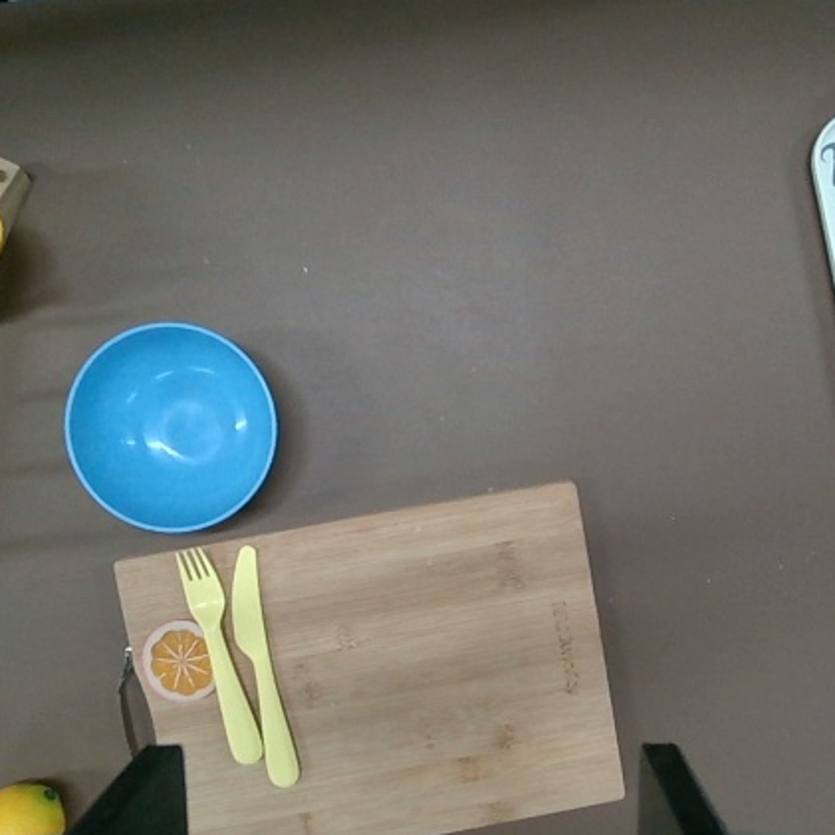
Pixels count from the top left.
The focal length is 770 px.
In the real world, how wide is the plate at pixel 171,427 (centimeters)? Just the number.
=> 13.2
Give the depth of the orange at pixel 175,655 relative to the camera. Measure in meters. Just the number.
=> 0.535
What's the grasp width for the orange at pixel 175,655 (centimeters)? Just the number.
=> 4.6
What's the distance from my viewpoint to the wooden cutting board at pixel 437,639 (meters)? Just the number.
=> 0.546
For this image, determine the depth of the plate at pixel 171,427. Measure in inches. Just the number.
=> 20.9
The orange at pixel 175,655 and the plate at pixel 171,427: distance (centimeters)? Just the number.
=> 15.9
